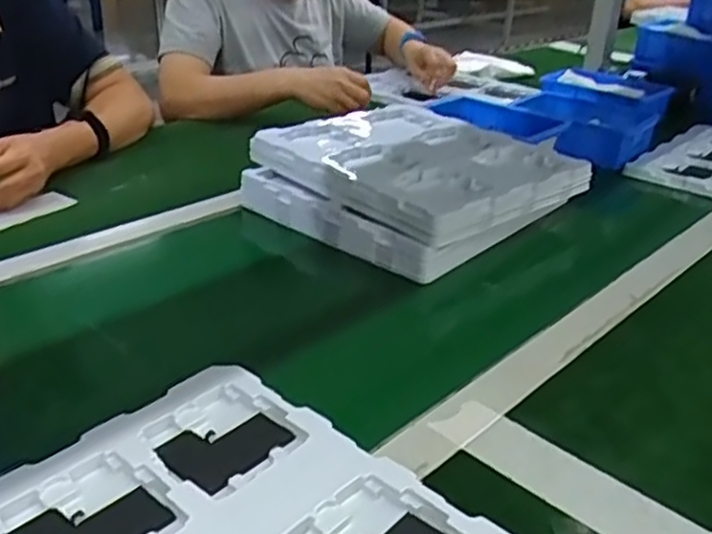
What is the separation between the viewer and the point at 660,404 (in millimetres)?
540

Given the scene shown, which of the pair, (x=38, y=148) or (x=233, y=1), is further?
(x=233, y=1)

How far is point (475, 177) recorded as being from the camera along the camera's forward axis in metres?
0.793

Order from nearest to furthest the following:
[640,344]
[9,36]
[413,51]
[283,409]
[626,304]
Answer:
[283,409]
[640,344]
[626,304]
[9,36]
[413,51]

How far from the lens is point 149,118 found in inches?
42.73

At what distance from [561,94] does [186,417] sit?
2.893ft

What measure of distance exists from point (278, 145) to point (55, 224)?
0.274m

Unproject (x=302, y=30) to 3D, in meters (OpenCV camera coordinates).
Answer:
(-0.098, -0.436, 1.315)

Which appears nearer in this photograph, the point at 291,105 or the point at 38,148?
the point at 38,148

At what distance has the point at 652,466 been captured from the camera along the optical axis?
0.503 metres

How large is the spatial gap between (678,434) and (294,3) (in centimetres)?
107.5

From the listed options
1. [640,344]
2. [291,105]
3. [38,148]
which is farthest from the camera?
[291,105]

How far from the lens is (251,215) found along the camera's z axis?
0.860 metres

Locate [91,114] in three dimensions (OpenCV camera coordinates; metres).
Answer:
(-0.361, -0.208, 0.975)

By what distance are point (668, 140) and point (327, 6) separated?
0.679 meters

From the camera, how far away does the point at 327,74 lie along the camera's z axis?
1.103 metres

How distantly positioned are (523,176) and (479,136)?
0.139m

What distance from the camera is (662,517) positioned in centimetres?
45.5

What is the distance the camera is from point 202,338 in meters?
1.146

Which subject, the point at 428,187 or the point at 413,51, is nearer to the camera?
the point at 428,187

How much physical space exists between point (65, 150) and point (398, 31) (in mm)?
744

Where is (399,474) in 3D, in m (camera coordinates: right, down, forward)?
(0.028, 0.133, 0.459)

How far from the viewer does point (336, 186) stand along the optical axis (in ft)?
2.572
